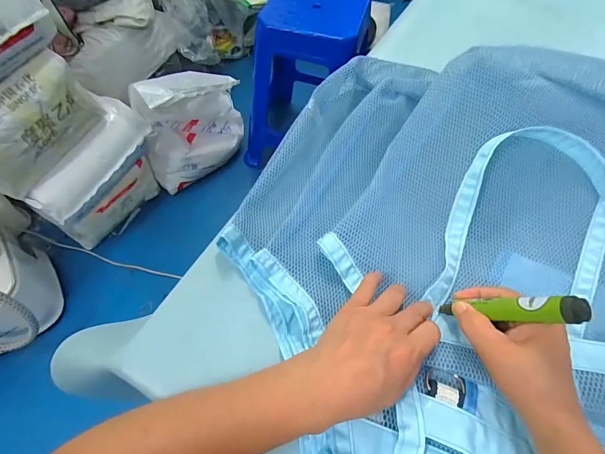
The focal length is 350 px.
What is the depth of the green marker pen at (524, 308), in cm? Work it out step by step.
Edges: (438, 309), (592, 310)
True size across the view ≈ 12.3 cm
Apparent size = √((592 - 438)² + (310 - 309)²) = 154 px
Depth = focal length × true size / apparent size = 350 × 12.3 / 154 = 28.0 cm
